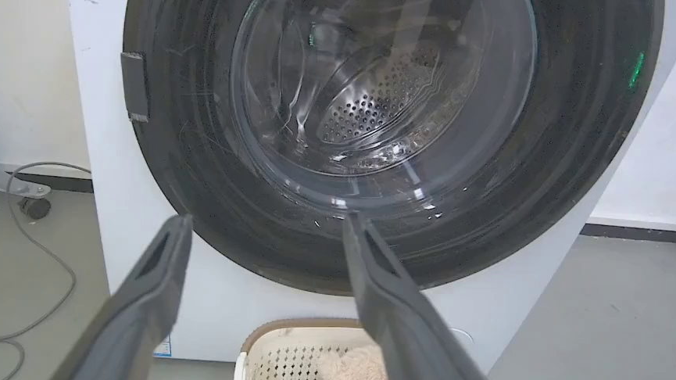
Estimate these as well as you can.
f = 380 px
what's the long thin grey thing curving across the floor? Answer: a power cable or cord
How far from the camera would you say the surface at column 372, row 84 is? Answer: I'd estimate 45.6 cm.
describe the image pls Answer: A two-fingered gripper is in front of a white front-loading washing machine with a dark round door, with a light-coloured basket below and a grey cable on the floor to the left.
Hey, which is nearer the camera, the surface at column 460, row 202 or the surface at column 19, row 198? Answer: It looks like the surface at column 460, row 202 is nearer.
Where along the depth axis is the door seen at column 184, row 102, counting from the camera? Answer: I'd estimate 35.8 cm.
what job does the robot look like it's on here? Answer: It looks like a laundry task, probably loading or unloading the machine.
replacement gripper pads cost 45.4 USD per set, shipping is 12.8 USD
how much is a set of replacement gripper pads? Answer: A set costs 45.4 USD.
